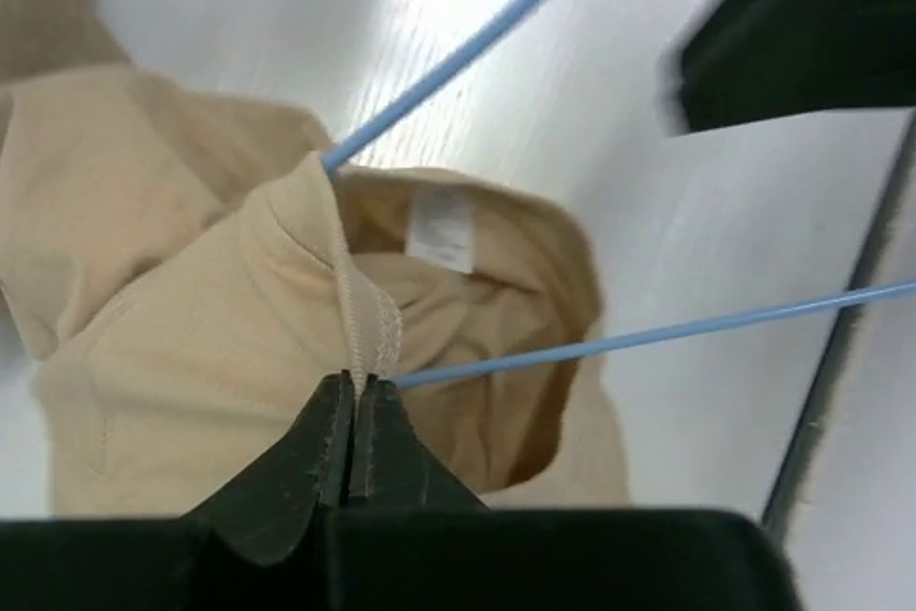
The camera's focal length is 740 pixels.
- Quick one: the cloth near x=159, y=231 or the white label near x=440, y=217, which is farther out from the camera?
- The white label.
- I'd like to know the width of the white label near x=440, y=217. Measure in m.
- 0.028 metres.
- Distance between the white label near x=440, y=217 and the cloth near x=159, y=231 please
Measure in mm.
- 116 millimetres.
